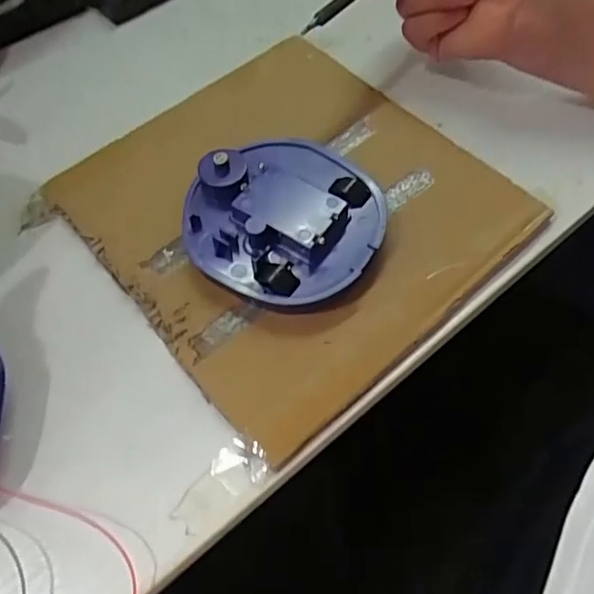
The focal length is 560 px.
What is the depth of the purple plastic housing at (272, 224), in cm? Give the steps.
Endpoints: (182, 224), (387, 224)
Real size ≈ 11.4 cm
Size in pixels = 387 - 182 = 205 px
Distance = focal length · real size / size in pixels = 560 · 11.4 / 205 = 31.1 cm
